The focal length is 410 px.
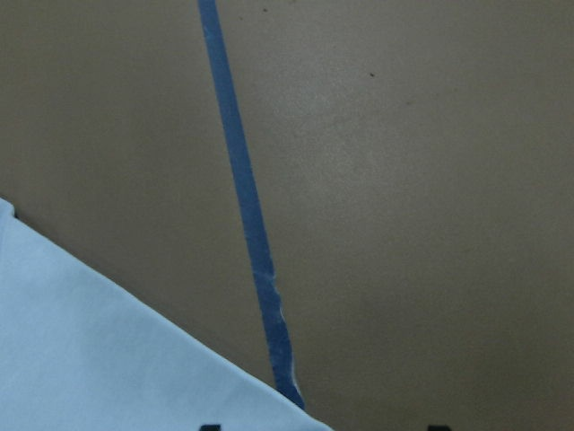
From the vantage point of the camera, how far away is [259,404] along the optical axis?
17.5cm

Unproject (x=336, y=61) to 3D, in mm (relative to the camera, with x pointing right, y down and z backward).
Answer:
(26, -81, -220)

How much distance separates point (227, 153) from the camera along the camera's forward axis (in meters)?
0.21

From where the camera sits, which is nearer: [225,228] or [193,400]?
[193,400]

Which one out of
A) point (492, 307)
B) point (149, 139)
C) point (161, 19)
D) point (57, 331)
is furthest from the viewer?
point (161, 19)

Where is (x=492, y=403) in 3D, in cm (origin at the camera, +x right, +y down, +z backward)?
(8.1, 7.5, -16.5)

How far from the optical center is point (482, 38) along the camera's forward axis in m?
0.21

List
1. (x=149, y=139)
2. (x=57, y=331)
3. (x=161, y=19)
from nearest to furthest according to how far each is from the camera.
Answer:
(x=57, y=331)
(x=149, y=139)
(x=161, y=19)

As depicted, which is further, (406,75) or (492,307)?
(406,75)

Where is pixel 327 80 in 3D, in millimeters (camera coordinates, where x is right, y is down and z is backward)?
(21, -70, -217)

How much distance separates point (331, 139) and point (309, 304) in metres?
0.08

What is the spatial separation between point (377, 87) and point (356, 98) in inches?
0.47

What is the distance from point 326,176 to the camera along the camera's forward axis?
202 mm

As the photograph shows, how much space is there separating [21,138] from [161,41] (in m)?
0.10

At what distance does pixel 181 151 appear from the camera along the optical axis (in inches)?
8.48

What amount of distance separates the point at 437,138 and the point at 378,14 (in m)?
0.08

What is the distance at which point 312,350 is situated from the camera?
0.18 m

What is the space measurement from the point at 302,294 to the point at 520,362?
9.3 centimetres

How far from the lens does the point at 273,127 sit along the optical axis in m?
0.21

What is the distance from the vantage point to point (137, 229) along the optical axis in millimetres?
206

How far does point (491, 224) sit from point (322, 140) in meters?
0.09

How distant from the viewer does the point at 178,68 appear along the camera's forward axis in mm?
231

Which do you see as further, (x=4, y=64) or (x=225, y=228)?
(x=4, y=64)
